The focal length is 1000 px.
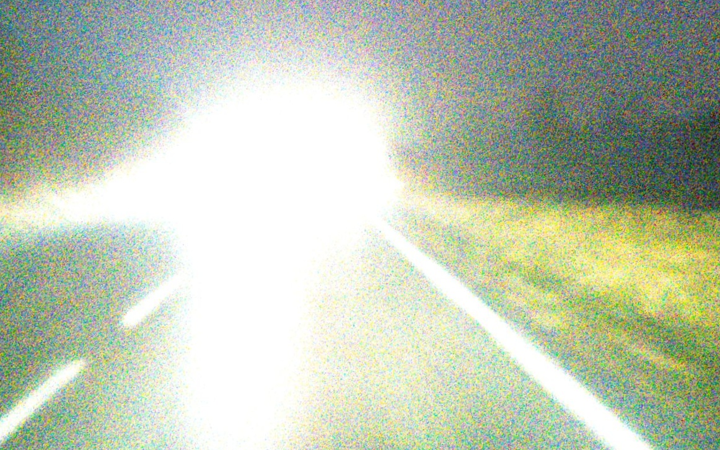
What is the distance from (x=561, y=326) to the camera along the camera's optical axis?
10016 millimetres

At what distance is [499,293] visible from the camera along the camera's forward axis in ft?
40.3

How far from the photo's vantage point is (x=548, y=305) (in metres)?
11.5

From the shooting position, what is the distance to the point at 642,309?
13.0 meters

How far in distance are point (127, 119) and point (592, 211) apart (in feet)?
106

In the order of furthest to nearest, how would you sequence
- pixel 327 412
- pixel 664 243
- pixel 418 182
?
pixel 418 182, pixel 664 243, pixel 327 412

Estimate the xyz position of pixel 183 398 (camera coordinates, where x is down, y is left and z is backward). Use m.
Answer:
(1.08, 1.16, -6.62)

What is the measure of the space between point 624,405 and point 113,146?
140 ft

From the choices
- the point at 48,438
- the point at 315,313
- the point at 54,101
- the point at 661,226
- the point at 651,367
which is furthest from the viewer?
the point at 54,101

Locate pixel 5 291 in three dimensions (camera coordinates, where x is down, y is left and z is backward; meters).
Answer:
(0.76, 4.26, -12.05)

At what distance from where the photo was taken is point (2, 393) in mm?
6726

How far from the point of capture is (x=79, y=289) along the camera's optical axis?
40.4ft

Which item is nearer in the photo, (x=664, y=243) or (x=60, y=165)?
(x=664, y=243)

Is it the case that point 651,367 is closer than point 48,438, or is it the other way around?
point 48,438

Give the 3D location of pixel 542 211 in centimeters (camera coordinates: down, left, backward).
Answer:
(-32, -428, -2359)

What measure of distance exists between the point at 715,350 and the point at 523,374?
130 inches

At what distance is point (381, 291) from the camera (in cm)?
1280

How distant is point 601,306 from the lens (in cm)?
1246

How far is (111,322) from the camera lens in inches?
384

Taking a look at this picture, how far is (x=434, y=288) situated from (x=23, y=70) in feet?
78.3

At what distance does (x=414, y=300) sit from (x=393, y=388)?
4488mm

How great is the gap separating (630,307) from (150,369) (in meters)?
7.11

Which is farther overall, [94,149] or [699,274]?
[94,149]
